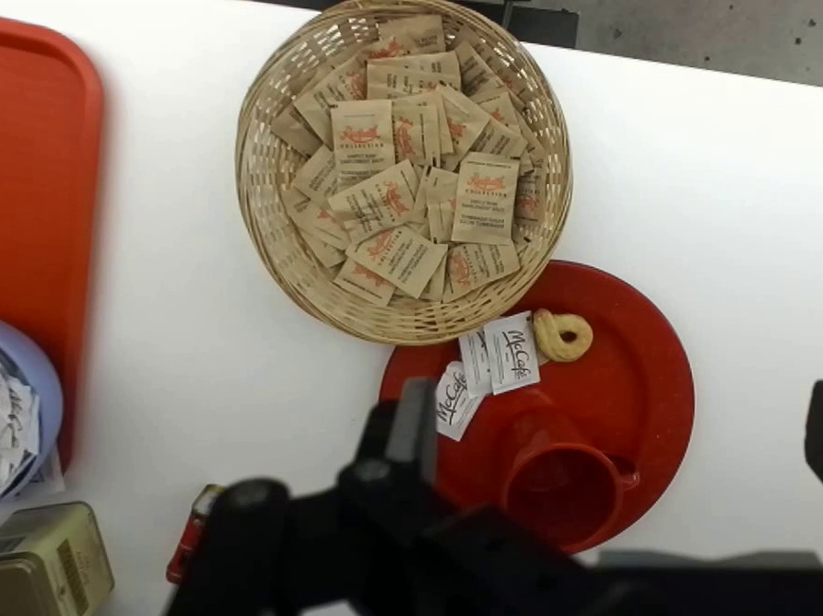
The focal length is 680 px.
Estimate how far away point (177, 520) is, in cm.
55.2
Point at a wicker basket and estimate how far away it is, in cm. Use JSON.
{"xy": [405, 323], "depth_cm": 45.2}
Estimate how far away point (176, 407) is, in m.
0.53
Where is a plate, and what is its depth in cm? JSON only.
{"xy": [623, 389], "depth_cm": 54.2}
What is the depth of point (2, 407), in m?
0.45
